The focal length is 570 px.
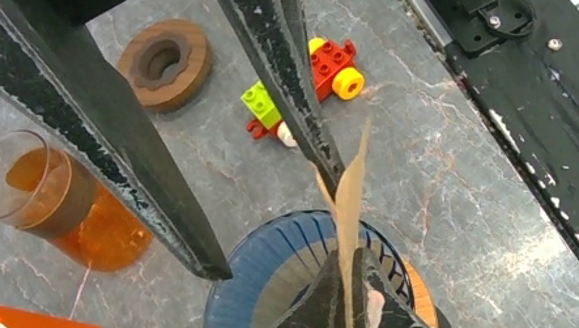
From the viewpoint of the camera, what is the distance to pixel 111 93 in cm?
12.8

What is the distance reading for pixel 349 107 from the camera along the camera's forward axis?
1.667ft

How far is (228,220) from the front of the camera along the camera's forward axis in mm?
507

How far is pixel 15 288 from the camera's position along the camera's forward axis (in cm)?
56.4

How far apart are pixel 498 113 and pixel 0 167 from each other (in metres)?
0.403

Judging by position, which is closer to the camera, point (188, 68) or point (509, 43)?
point (509, 43)

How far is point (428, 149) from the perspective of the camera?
1.524 feet

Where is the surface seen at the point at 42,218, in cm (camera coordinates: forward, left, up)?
(44.4, 18.2, -4.2)

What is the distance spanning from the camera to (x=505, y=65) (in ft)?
1.533

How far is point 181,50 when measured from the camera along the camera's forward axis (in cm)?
57.6

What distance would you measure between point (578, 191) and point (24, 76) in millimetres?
402

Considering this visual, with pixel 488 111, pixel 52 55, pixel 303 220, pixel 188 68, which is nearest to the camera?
pixel 52 55

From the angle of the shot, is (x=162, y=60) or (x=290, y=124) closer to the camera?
(x=290, y=124)

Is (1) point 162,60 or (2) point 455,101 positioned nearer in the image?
(2) point 455,101

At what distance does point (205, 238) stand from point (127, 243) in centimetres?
41.2

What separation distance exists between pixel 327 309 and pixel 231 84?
483mm

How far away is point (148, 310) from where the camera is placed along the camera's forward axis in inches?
19.70

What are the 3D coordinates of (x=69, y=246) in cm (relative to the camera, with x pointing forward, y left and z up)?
(48.8, 17.9, -6.9)

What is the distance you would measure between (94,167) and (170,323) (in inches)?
16.02

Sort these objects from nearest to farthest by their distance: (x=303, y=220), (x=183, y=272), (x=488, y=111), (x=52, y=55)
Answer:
1. (x=52, y=55)
2. (x=303, y=220)
3. (x=488, y=111)
4. (x=183, y=272)

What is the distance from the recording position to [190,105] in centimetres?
57.7

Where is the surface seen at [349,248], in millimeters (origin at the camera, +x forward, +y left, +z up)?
(128, -14, -19)

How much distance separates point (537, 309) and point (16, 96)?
0.377 metres
